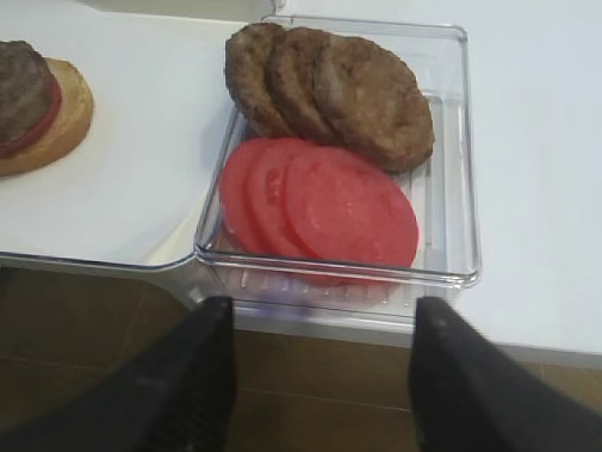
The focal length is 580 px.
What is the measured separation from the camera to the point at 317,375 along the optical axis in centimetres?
120.9

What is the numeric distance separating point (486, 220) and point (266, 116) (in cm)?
14.2

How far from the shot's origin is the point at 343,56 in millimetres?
341

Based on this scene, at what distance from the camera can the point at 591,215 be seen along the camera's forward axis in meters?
0.339

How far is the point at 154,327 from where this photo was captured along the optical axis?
4.099 ft

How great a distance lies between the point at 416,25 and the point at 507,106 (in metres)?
0.084

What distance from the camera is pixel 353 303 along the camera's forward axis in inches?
11.78

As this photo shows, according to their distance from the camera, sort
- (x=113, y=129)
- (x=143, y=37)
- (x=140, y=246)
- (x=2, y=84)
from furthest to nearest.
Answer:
(x=143, y=37) > (x=113, y=129) > (x=2, y=84) > (x=140, y=246)

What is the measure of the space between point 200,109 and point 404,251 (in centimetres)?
17.5

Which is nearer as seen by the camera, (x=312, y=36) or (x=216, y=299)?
(x=216, y=299)

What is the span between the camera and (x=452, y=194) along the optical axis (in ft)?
1.148

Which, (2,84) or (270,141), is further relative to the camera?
(2,84)

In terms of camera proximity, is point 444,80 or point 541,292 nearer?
point 541,292

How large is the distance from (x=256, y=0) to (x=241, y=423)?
916 millimetres

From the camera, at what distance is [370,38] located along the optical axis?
37.7cm

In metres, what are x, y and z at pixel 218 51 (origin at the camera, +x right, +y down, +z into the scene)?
(-0.060, -0.128, 0.430)

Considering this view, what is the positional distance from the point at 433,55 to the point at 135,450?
1.225ft

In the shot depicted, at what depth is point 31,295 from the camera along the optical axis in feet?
4.282

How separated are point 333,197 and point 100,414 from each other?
0.778ft

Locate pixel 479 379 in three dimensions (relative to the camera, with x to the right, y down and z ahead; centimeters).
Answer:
(2.5, 2.2, 8.2)

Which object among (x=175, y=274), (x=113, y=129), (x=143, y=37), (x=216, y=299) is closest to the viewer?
(x=216, y=299)

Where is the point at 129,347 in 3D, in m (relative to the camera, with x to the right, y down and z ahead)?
(-0.353, 0.250, 1.224)

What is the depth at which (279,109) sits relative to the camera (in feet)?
1.065
